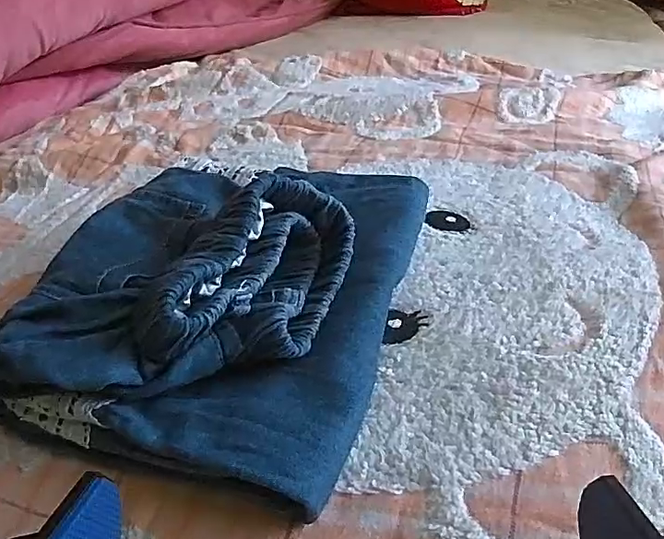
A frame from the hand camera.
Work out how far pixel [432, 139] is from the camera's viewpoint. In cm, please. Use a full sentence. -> In this image, the depth of pixel [432, 139] is roughly 46.5 cm.
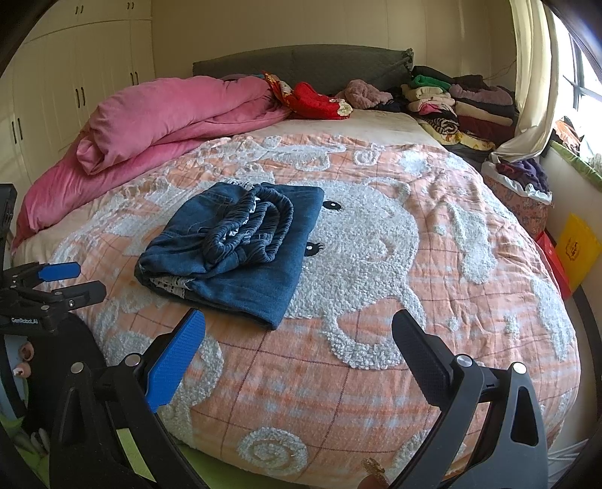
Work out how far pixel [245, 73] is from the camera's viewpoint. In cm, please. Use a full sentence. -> In this image, the depth of pixel [245, 73] is roughly 170.7 cm.
